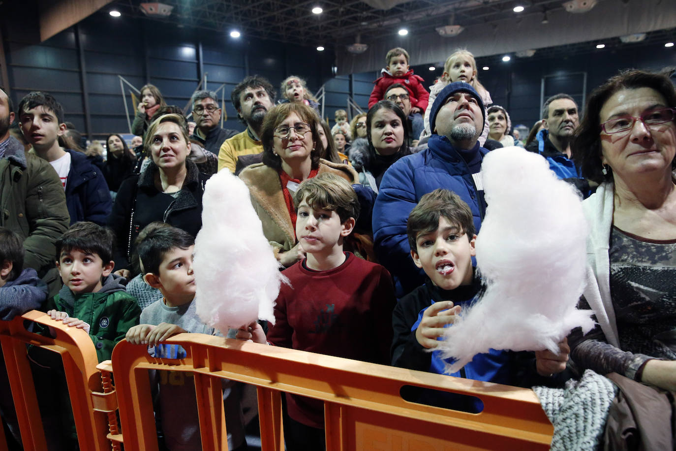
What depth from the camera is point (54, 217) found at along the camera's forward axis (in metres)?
2.32

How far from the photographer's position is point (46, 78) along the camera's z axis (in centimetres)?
1183

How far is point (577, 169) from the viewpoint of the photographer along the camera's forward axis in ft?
5.25

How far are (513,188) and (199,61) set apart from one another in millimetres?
16400

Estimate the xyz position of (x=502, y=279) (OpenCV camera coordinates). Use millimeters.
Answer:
(347, 115, 850)

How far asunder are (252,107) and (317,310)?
2054mm

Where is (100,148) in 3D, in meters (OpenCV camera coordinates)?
(-3.85, -1.24, 6.50)

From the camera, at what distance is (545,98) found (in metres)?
17.4

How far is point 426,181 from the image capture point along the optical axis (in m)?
1.78

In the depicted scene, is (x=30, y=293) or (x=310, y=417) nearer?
(x=310, y=417)

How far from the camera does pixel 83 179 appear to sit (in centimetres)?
278

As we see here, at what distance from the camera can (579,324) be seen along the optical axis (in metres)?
0.86

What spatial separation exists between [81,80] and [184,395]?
14194mm

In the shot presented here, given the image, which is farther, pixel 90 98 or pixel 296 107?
pixel 90 98

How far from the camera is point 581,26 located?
11281 millimetres

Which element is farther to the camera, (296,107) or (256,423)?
(296,107)

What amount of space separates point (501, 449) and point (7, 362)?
6.54ft

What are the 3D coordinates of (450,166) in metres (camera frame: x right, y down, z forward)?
(0.51, -0.27, 1.83)

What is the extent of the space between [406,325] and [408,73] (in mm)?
3560

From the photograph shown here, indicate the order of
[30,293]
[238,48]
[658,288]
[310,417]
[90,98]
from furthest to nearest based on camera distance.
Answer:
[238,48] > [90,98] > [30,293] > [310,417] > [658,288]

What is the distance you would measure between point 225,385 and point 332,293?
0.54 meters

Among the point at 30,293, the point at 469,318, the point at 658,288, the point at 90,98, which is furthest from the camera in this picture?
the point at 90,98

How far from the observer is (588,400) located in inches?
31.0
